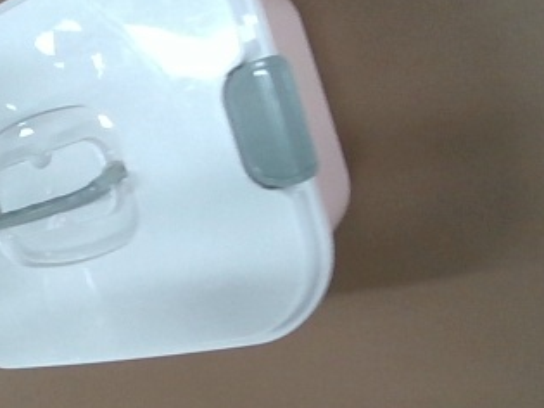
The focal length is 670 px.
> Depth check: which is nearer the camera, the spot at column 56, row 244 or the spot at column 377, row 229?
The spot at column 56, row 244.
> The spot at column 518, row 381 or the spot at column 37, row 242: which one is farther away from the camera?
The spot at column 518, row 381.
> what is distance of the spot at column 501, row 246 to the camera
472 mm.
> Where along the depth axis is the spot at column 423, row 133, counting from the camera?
471 mm.
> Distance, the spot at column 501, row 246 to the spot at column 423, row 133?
90 mm.
